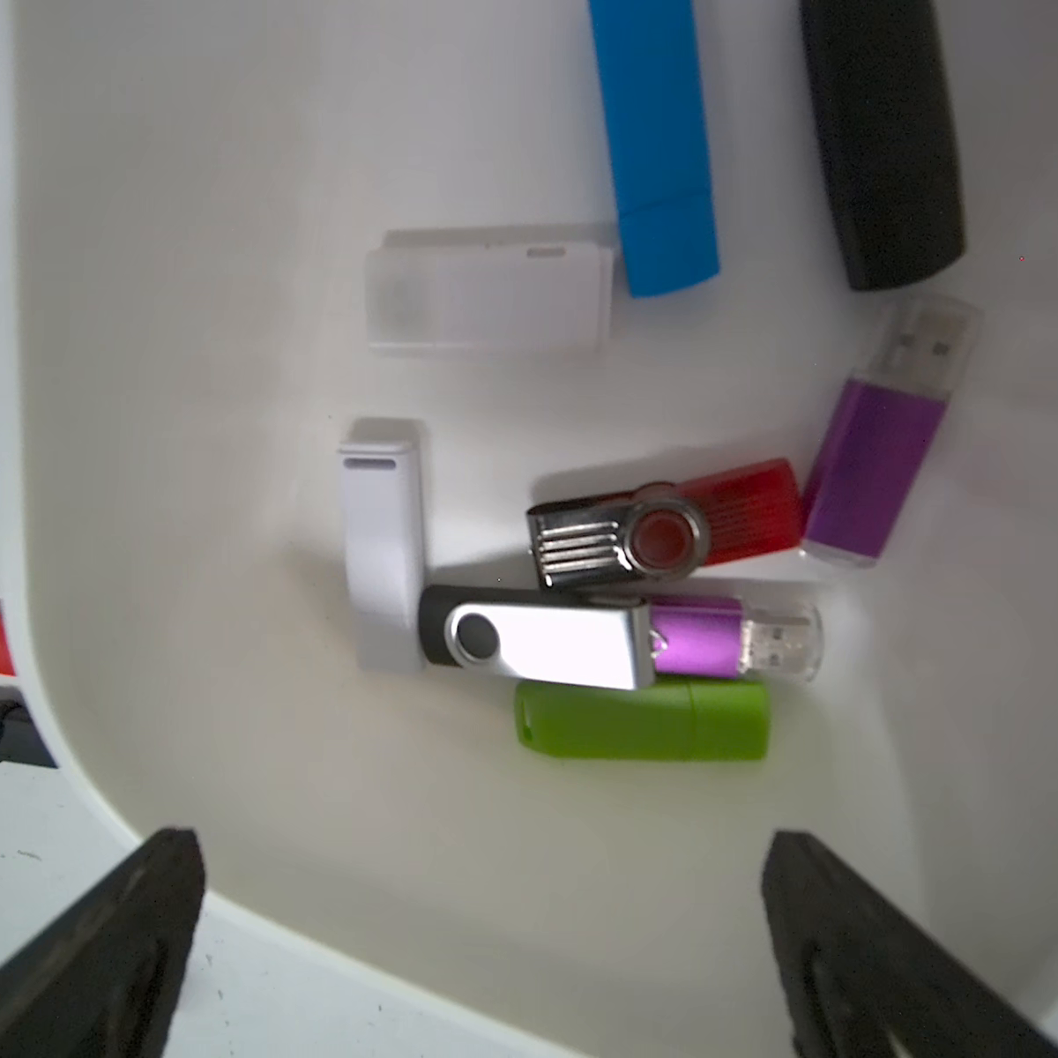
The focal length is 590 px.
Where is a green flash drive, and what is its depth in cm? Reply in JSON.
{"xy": [690, 718], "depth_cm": 13.6}
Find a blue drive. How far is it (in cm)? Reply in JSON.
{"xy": [644, 75], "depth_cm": 10.5}
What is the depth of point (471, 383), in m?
0.132
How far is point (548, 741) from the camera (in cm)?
14.4
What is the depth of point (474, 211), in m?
0.121
